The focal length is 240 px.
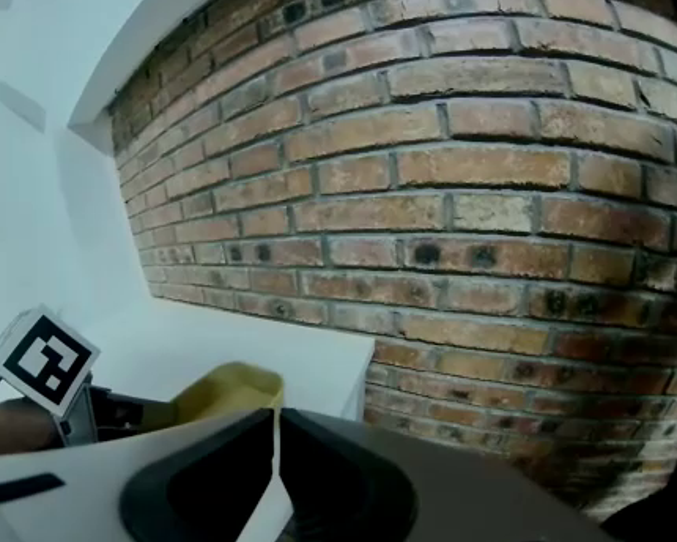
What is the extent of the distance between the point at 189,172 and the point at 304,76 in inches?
12.76

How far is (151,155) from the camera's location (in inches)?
19.09

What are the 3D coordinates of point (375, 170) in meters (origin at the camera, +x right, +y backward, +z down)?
(0.056, -0.340, -0.143)

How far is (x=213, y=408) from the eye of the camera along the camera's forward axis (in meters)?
0.248

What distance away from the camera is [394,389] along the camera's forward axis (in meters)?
0.435

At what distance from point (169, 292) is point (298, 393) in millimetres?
600

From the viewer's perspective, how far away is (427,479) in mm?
53

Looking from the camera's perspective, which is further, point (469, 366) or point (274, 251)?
point (274, 251)

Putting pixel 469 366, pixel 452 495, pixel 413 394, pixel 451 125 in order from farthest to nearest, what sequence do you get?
pixel 413 394
pixel 469 366
pixel 451 125
pixel 452 495

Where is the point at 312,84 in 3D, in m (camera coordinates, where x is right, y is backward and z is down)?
(-0.026, -0.325, -0.290)

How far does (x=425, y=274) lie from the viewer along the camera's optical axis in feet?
1.172

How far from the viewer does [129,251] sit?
2.053ft

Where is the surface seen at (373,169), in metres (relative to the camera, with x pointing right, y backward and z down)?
(0.054, -0.339, -0.145)

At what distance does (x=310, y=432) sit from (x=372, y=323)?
1.126 feet

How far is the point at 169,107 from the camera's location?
42.1cm

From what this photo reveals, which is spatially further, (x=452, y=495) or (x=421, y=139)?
(x=421, y=139)

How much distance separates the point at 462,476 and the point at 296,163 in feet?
1.348

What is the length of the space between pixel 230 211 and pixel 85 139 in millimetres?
654

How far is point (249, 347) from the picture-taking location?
39.9cm

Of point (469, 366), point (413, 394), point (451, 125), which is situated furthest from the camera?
point (413, 394)

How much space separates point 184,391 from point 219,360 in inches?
5.45

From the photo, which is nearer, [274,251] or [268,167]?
[268,167]

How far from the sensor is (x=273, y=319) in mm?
493
